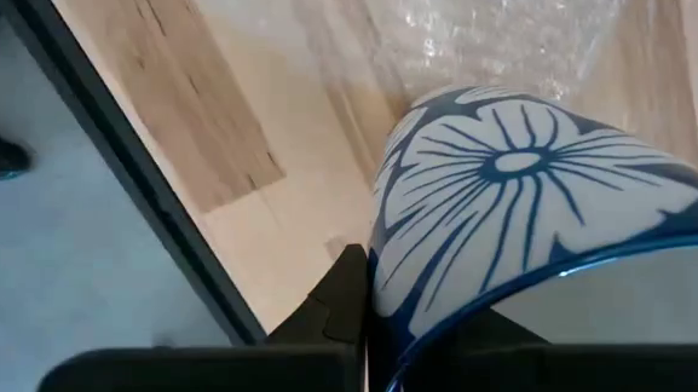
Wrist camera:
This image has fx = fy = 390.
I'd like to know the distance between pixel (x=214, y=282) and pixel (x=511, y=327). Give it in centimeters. 16.4
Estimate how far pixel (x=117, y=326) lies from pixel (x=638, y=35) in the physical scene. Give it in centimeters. 131.3
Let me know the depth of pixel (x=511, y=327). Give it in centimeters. 6.4
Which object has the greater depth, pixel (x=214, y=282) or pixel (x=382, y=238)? pixel (x=214, y=282)
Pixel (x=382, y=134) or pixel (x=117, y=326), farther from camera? pixel (x=117, y=326)
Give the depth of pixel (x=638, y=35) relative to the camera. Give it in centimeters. 16.1
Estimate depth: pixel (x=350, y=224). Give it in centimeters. 18.6
